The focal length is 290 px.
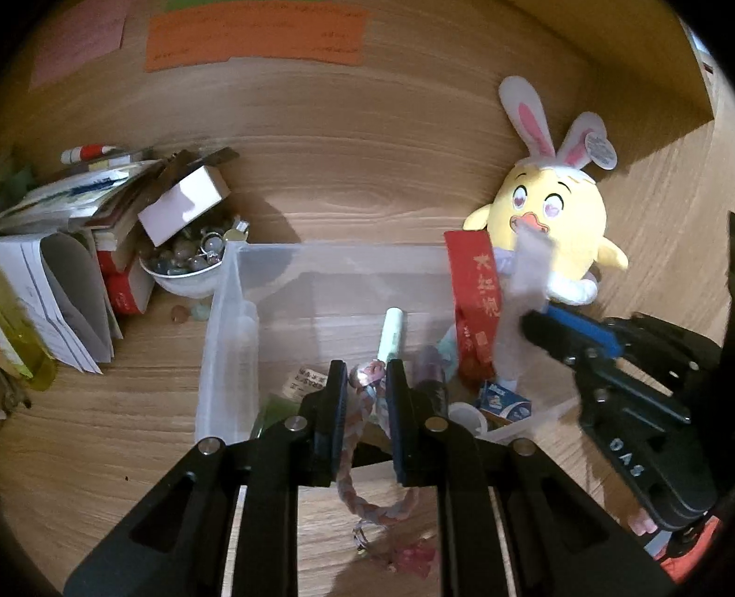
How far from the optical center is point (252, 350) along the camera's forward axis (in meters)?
0.210

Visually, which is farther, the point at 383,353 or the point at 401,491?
the point at 383,353

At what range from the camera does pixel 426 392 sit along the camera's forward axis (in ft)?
0.554

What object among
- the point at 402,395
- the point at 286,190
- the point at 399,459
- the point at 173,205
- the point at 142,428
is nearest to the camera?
the point at 399,459

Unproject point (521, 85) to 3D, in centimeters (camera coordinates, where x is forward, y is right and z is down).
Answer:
(22.4, 17.6, -24.3)

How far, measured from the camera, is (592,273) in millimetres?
303

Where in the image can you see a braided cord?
[358, 415]

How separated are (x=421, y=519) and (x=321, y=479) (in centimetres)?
12.9

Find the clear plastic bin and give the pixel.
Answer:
(220, 322)

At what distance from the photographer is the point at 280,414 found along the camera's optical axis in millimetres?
131

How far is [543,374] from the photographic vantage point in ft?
0.814

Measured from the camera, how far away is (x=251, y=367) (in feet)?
0.648

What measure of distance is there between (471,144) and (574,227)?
0.511ft

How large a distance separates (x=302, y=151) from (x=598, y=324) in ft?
0.932

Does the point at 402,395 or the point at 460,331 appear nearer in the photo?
the point at 402,395

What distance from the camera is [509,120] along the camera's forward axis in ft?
0.906

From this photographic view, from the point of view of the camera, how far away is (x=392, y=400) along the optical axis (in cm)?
9.0

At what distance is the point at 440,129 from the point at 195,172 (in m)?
0.253

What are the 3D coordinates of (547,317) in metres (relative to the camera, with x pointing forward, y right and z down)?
(0.133, 0.098, 0.011)
